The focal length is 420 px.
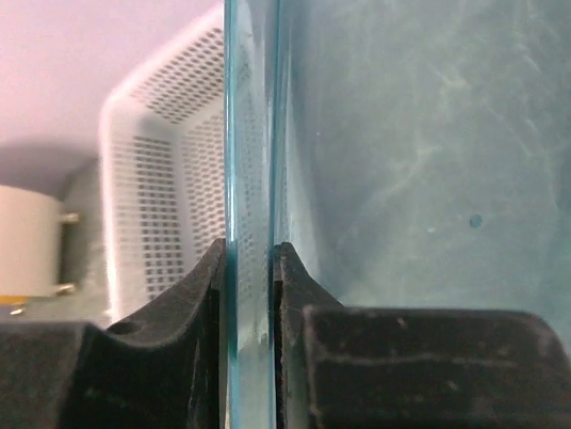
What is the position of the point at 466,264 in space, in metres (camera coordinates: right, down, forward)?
(0.157, 0.043, 0.370)

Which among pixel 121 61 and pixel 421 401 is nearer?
pixel 421 401

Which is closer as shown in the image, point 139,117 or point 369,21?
point 369,21

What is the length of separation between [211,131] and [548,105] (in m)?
0.392

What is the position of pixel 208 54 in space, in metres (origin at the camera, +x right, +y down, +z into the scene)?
(-0.096, -0.198, 0.508)

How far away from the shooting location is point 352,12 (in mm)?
467

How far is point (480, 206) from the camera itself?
0.369 meters

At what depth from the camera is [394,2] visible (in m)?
0.439

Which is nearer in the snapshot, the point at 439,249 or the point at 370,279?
the point at 439,249

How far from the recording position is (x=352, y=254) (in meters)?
0.431

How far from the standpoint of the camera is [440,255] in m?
0.383

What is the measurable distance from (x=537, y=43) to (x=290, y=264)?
1.194 ft

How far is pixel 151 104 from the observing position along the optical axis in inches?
22.50

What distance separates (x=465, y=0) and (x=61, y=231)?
28.15 inches

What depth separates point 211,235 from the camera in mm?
543

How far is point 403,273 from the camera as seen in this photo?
1.312ft

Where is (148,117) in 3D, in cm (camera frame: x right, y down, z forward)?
(-19.6, -13.8, 58.7)

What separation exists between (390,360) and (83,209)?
791mm

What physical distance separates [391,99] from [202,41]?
0.238m

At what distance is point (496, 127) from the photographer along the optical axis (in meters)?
0.369

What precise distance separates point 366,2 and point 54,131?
513 millimetres

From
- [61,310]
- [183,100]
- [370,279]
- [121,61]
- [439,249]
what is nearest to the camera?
[439,249]

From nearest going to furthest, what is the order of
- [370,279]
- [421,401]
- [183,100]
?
1. [421,401]
2. [370,279]
3. [183,100]
